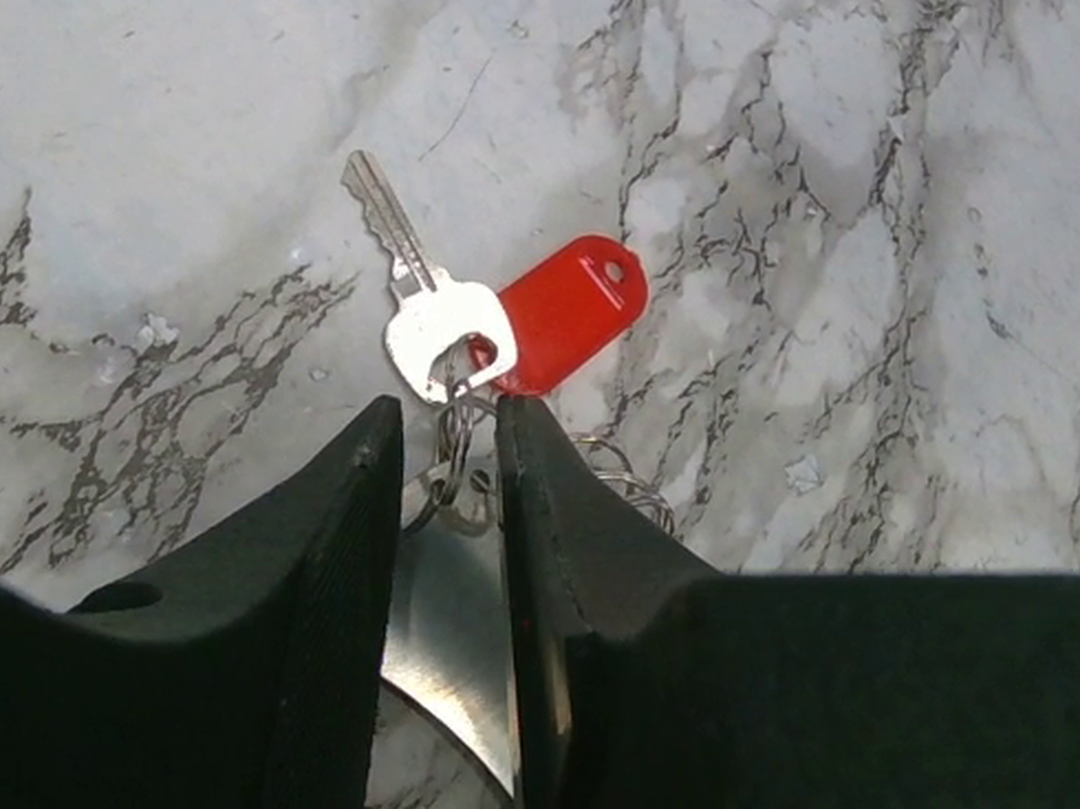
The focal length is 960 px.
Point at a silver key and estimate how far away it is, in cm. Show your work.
Position in the image: (450, 307)
Edges: (347, 167), (479, 386)
Size in pixels = √((479 - 347)² + (386 - 167)²) = 256 px
Actual size ≈ 5.1 cm
Distance = focal length · actual size / size in pixels = 960 · 5.1 / 256 = 19.1 cm
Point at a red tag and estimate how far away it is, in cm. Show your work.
Position in the image: (574, 300)
Edges: (527, 271), (593, 354)
Size in pixels = √((593 - 527)² + (354 - 271)²) = 106 px
Actual size ≈ 2.2 cm
Distance = focal length · actual size / size in pixels = 960 · 2.2 / 106 = 19.9 cm
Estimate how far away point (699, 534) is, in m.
0.203
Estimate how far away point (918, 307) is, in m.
0.264
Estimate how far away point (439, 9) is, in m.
0.216
